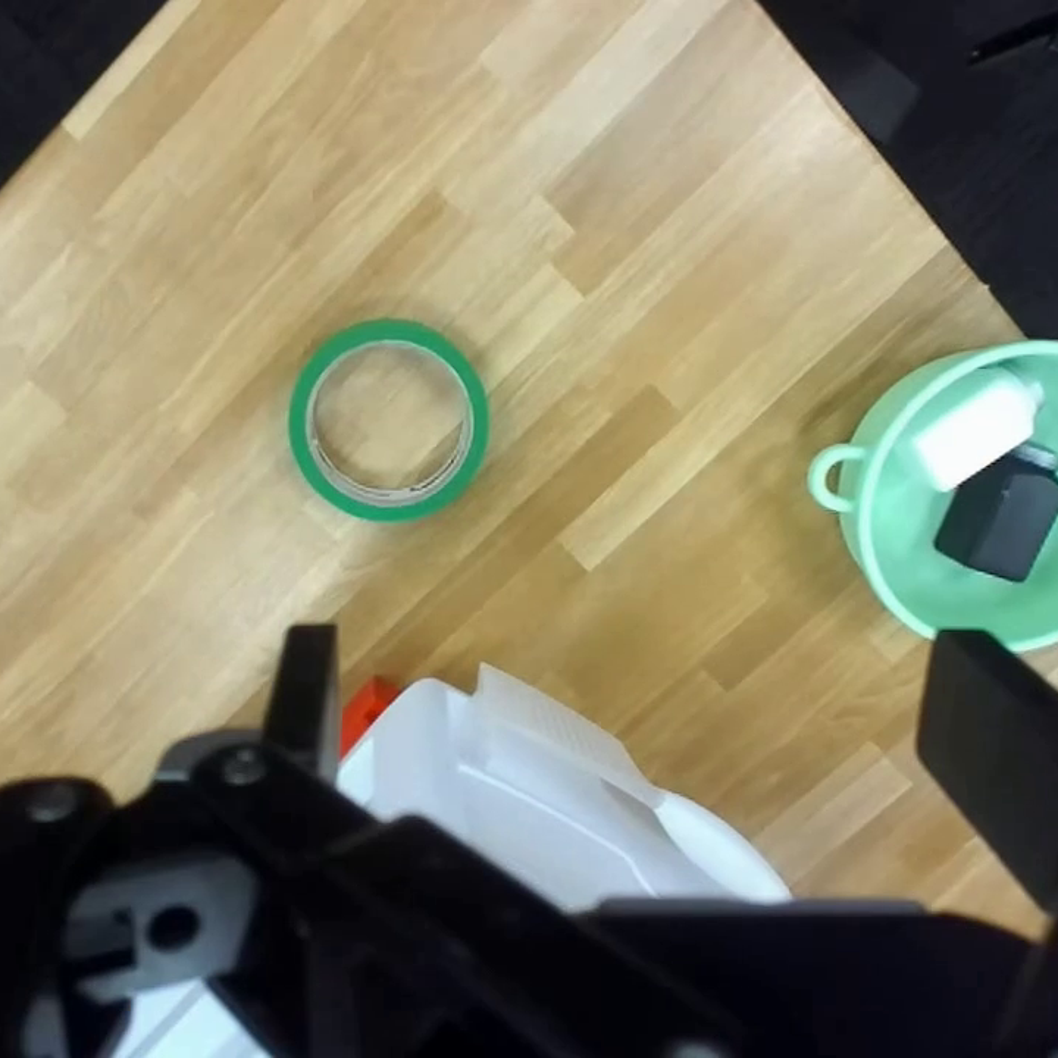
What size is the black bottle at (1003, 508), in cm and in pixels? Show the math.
Physical span ≈ 6.6 cm
Edge pixels: (974, 569), (1033, 449)
Span in the image = √((1033 - 974)² + (569 - 449)²) = 134 px
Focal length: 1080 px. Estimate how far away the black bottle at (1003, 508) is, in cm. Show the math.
Distance = focal length × physical span / span in the image = 1080 × 6.6 / 134 = 53.2 cm
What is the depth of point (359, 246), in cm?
53.1
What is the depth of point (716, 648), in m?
0.596
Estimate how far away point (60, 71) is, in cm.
119.1
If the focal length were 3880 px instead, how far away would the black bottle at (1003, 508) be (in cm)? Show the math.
Distance = focal length × physical span / span in the image = 3880 × 6.6 / 134 = 191.1 cm
